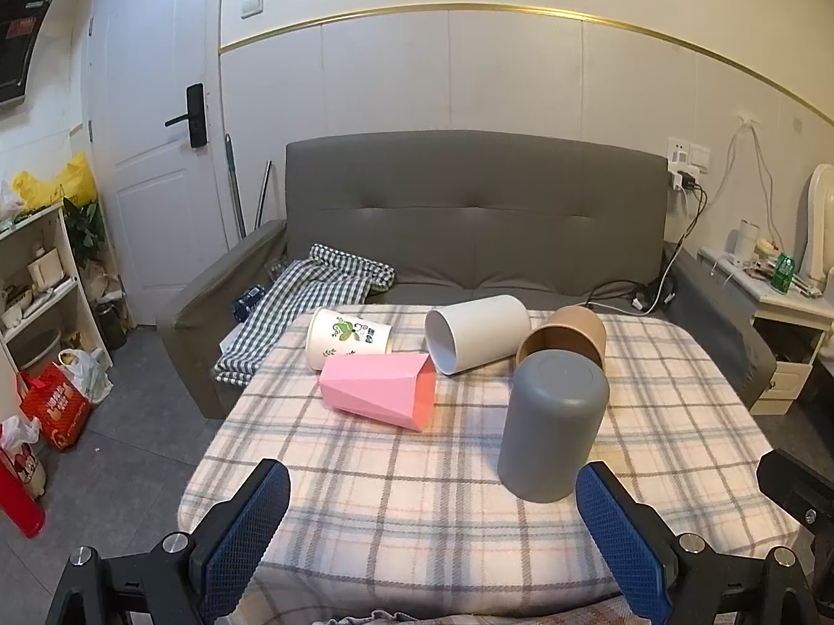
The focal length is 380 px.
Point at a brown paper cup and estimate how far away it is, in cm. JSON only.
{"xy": [562, 332], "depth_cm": 34.4}
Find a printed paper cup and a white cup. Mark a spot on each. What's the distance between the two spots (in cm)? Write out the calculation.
Printed paper cup: at (347, 338), depth ≈ 37.0 cm
White cup: at (477, 332), depth ≈ 37.7 cm
Offset in the image plane ≈ 12.9 cm
Depth offset = 37.7 - 37.0 = 0.7 cm
Total distance = √(offset in the image plane² + depth offset²) = √(12.9² + 0.7²) = 12.9 cm
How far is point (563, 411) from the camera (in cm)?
22.1
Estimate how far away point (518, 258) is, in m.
1.01
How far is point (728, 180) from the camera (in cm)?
87.6
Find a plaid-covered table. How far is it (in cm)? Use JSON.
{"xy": [384, 492], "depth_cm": 27.9}
